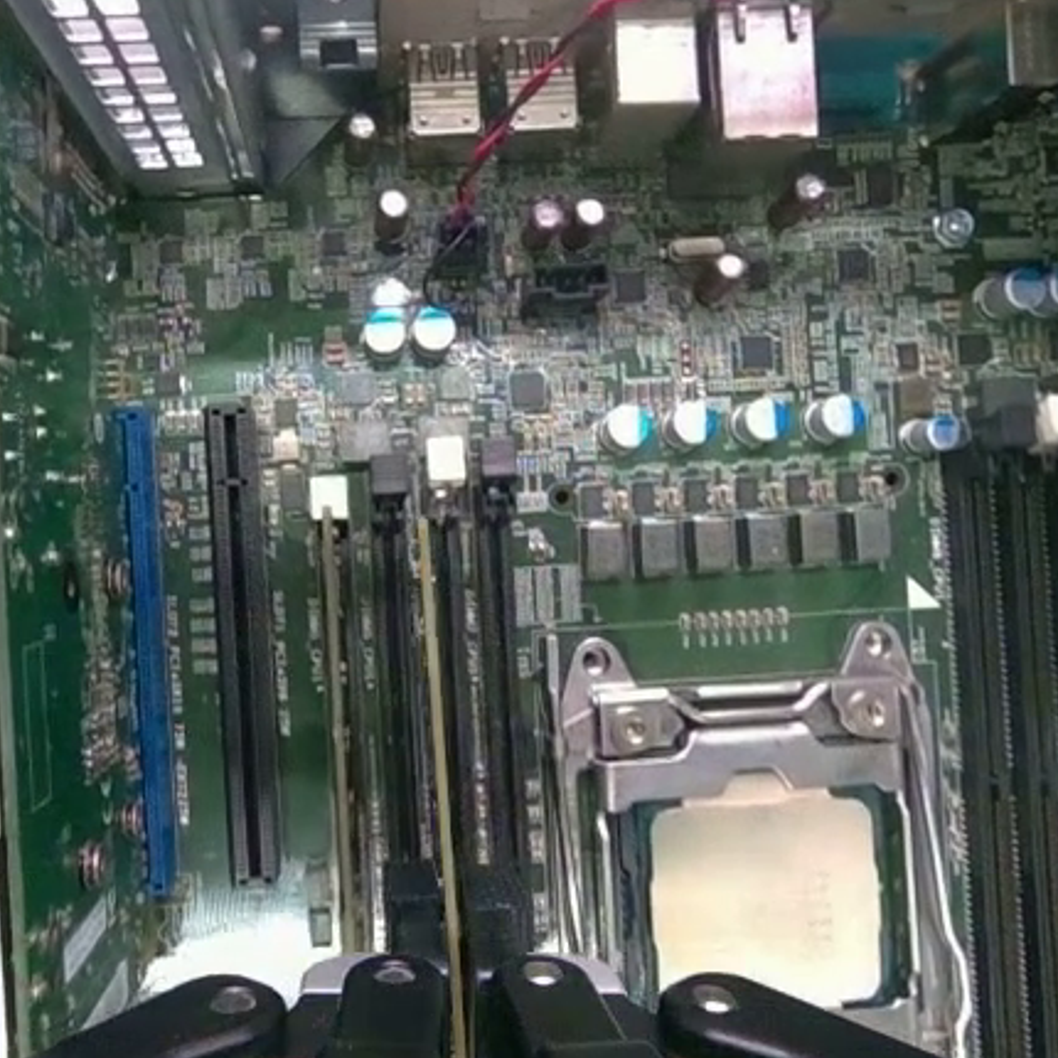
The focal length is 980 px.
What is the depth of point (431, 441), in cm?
17.3
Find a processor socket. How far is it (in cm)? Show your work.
Pixel: (761, 874)
Endpoints: (554, 856), (939, 836)
Size in the image = √((939 - 554)² + (856 - 836)²) = 386 px
Physical size ≈ 7.6 cm
Depth = focal length · physical size / size in the image = 980 · 7.6 / 386 = 19.3 cm
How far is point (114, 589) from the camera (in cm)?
16.3
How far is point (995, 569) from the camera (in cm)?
19.2
